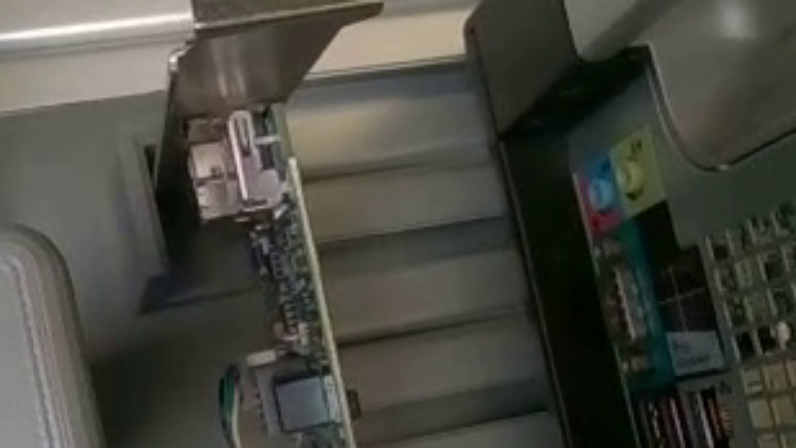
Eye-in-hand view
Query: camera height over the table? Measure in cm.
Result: 21.9
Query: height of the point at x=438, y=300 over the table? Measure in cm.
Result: 0.0
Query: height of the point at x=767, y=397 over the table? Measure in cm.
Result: 6.0
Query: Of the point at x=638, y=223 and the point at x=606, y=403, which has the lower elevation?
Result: point at x=606, y=403
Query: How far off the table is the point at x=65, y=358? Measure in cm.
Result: 14.0
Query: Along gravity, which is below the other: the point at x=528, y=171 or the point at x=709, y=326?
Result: point at x=528, y=171
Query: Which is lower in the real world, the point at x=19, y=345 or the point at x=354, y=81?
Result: point at x=354, y=81
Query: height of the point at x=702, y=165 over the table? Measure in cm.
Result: 6.0
